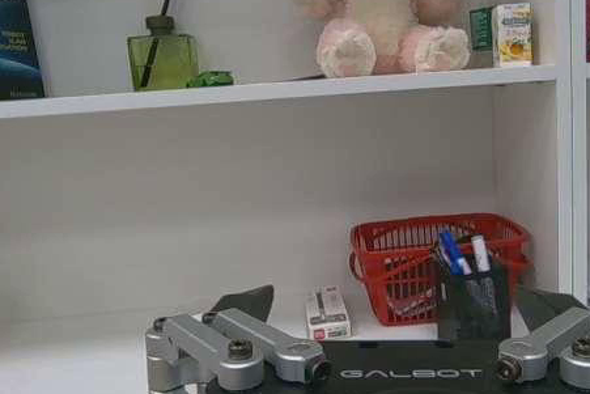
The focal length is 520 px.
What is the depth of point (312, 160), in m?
0.843
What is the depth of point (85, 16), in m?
0.776
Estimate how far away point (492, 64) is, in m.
0.704
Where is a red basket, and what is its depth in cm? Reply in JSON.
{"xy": [390, 258], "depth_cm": 69.4}
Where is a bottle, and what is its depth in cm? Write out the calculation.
Location: (164, 55)
Edges: (128, 55), (195, 49)
Span in pixels = sqrt((195 - 128)**2 + (55 - 49)**2) = 67 px
Actual span ~ 9.7 cm
Distance from the camera = focal length * actual span / span in pixels = 520 * 9.7 / 67 = 75.3 cm
